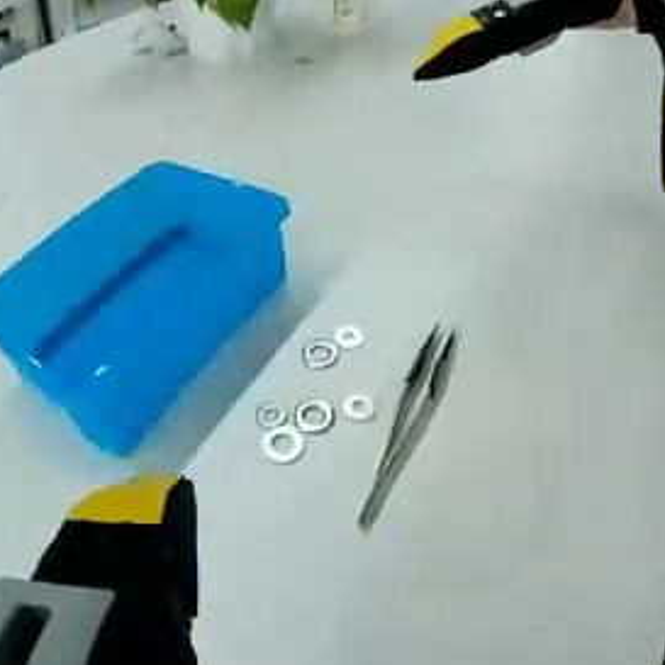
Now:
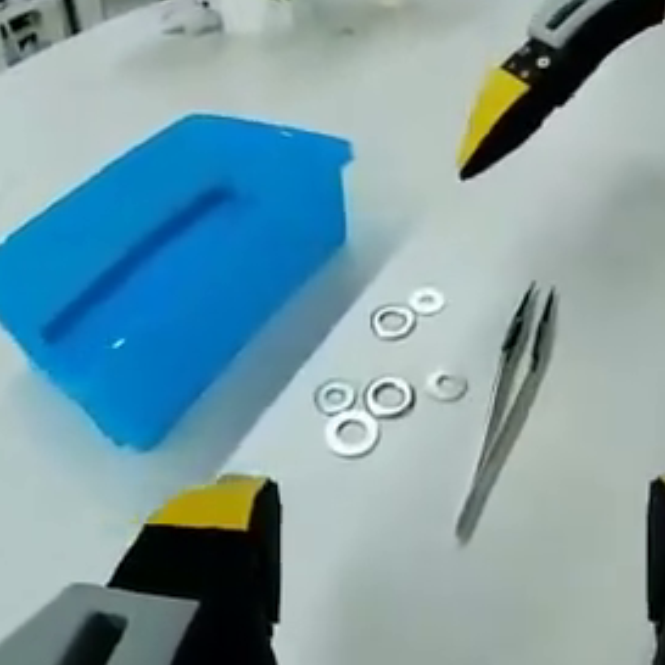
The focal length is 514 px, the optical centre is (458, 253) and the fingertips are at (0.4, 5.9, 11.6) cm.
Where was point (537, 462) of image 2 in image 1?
[434, 473]
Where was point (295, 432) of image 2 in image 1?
[239, 442]
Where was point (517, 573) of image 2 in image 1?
[415, 565]
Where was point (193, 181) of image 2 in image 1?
[159, 222]
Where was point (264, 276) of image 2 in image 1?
[218, 315]
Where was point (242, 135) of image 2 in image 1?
[200, 185]
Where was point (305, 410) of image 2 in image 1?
[247, 425]
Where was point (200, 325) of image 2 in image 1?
[169, 355]
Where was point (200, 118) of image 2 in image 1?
[165, 165]
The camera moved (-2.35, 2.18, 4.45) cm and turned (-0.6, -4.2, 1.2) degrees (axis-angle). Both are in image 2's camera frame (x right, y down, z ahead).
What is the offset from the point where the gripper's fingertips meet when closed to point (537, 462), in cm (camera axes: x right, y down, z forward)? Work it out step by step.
Same point in image 1: (434, 473)
Lens distortion: too large to triangulate
Estimated depth ≈ 16.9 cm
Right of the camera ≈ 2.8 cm
Down from the camera ≈ 7.4 cm
From the fingertips = (right, down, depth) - fingertips = (2.8, 7.4, 16.9) - (0.4, 5.9, 11.6) = (2.4, 1.5, 5.3) cm
If I closed now, would that point be between the fingertips? no
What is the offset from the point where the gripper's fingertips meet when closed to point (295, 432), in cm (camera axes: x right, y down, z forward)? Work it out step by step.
Same point in image 1: (239, 442)
Lens distortion: too large to triangulate
Estimated depth ≈ 17.5 cm
Right of the camera ≈ -6.0 cm
Down from the camera ≈ 6.6 cm
From the fingertips = (right, down, depth) - fingertips = (-6.0, 6.6, 17.5) - (0.4, 5.9, 11.6) = (-6.4, 0.7, 5.9) cm
If I closed now, would that point be between the fingertips? no
